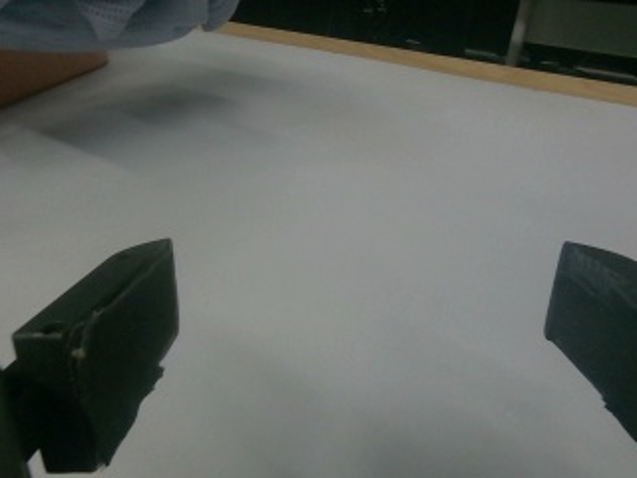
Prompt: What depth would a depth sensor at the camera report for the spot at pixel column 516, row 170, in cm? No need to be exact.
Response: approx. 28 cm

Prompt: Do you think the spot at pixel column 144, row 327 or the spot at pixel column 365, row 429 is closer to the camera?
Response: the spot at pixel column 144, row 327

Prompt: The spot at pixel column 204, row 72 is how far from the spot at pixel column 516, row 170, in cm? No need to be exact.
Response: approx. 31 cm

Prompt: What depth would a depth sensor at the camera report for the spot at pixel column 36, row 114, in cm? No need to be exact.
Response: approx. 37 cm

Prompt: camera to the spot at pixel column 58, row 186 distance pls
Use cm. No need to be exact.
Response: approx. 29 cm

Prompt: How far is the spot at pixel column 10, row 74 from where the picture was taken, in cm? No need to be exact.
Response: approx. 38 cm

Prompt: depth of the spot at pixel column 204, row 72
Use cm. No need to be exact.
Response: approx. 43 cm

